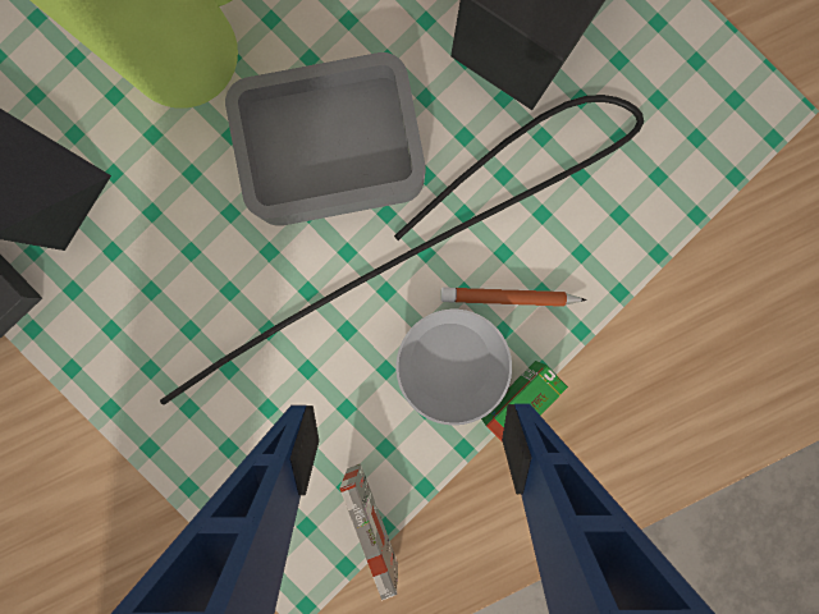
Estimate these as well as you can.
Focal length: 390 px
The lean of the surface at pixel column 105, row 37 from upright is 0°.
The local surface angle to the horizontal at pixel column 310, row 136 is 0°.
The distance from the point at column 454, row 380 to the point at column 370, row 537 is 10.1 centimeters.
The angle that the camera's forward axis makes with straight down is 1°.
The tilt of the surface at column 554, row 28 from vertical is 90°.
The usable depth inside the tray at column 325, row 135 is 1.2 centimeters.
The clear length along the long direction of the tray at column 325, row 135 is 9.5 centimeters.
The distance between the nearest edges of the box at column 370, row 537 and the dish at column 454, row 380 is 5.2 centimeters.
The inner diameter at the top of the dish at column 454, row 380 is 6.5 centimeters.
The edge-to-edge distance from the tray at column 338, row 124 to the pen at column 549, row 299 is 6.0 centimeters.
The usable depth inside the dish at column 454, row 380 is 1.8 centimeters.
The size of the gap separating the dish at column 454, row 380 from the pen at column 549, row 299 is 0.8 centimeters.
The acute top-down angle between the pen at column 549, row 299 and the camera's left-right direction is 2°.
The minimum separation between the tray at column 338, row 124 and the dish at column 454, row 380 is 7.3 centimeters.
